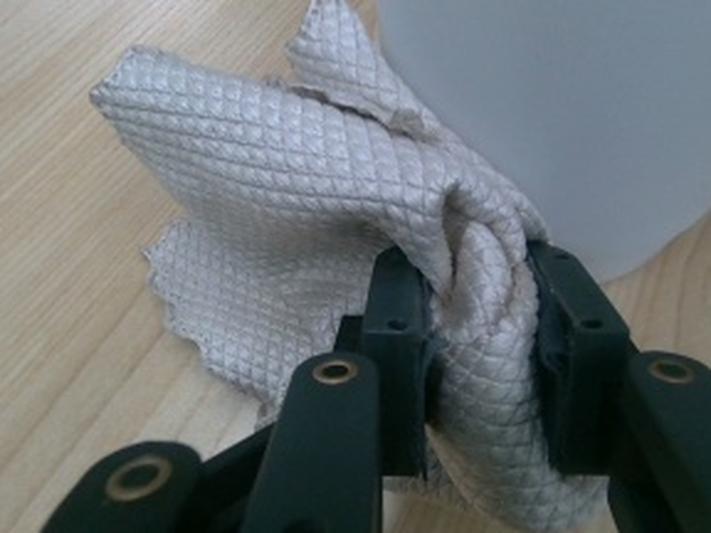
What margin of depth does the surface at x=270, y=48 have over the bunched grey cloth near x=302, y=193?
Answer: About 3.5 inches.
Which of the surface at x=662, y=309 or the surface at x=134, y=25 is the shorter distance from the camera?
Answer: The surface at x=662, y=309.
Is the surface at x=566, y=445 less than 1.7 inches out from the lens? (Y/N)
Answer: N.
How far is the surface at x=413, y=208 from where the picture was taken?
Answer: About 3.0 inches.
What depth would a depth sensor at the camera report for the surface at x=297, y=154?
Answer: About 3.3 inches.
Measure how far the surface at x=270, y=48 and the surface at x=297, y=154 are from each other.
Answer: About 4.1 inches.
